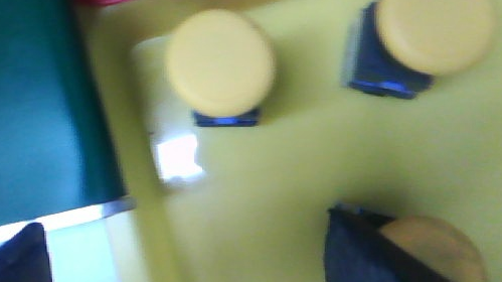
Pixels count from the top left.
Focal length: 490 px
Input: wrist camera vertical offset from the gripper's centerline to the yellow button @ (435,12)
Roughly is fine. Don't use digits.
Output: five centimetres up
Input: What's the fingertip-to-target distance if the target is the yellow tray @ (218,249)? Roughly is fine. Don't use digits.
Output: thirteen centimetres
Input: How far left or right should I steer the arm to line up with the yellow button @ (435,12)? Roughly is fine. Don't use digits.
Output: eight centimetres right
